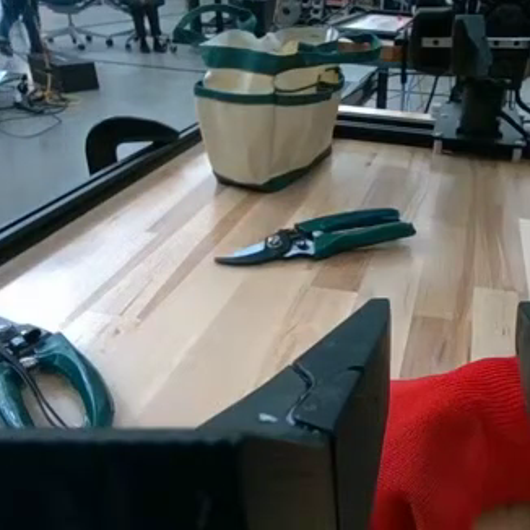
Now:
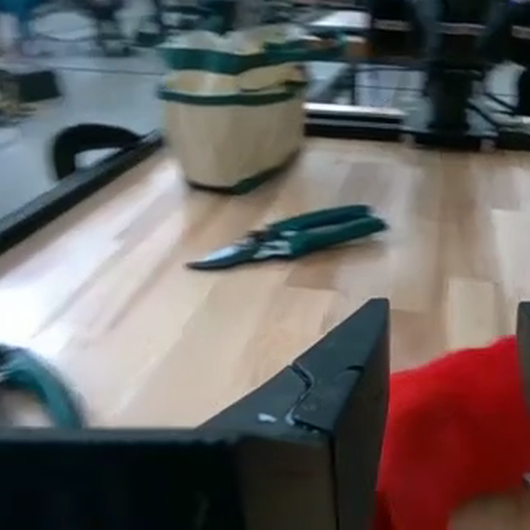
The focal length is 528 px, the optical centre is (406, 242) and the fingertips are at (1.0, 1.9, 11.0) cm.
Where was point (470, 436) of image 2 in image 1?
[494, 445]
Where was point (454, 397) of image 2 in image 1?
[479, 405]
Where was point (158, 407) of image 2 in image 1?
[186, 398]
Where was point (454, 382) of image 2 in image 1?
[478, 390]
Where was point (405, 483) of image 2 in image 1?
[429, 491]
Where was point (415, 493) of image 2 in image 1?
[439, 501]
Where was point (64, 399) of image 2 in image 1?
[96, 385]
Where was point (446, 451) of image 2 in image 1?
[471, 459]
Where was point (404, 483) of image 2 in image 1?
[427, 491]
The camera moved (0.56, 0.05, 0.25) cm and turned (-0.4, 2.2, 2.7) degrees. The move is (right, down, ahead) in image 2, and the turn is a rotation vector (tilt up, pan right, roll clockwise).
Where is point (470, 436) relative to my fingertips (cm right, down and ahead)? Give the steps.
Same point in image 1: (494, 445)
Lens distortion: small, but the shift is too small to rely on once the turn is undone
Estimated depth ≈ 23.0 cm
Right of the camera = (x − centre x) × depth ÷ focal length = (470 − 406) × 23.0 ÷ 528 = 2.8 cm
Down from the camera = (y − centre y) × depth ÷ focal length = (436 − 242) × 23.0 ÷ 528 = 8.5 cm
From the fingertips = (right, down, depth) − fingertips = (2.8, 8.5, 23.0) − (1.0, 1.9, 11.0) = (1.8, 6.6, 12.0) cm
Would closing now pinch that exact spot? no
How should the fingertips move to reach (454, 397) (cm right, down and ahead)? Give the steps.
Same point in image 1: (479, 405)
Lens distortion: small
Corrected for the turn = (479, 405) rotated by (0.4, -2.2, -2.7) degrees = (466, 397)
Disparity in x = 466 − 454 = 12 px
Pixels from centre = 466 − 406 = 60 px
Depth = (focal length × move right − pixels from centre × move ahead) ÷ disparity = (528 × 0.56 − 60 × 0.25) ÷ 12 = (295.68 − 15) ÷ 12 = 280.68 ÷ 12 = 23.4 cm
Right of the camera = (x − centre x) × depth ÷ focal length = (454 − 406) × 23.4 ÷ 528 = 2.1 cm
Down from the camera = (y − centre y) × depth ÷ focal length = (397 − 242) × 23.4 ÷ 528 = 6.9 cm
From the fingertips = (right, down, depth) − fingertips = (2.1, 6.9, 23.4) − (1.0, 1.9, 11.0) = (1.1, 5.0, 12.4) cm
Would closing now pinch that exact spot? no
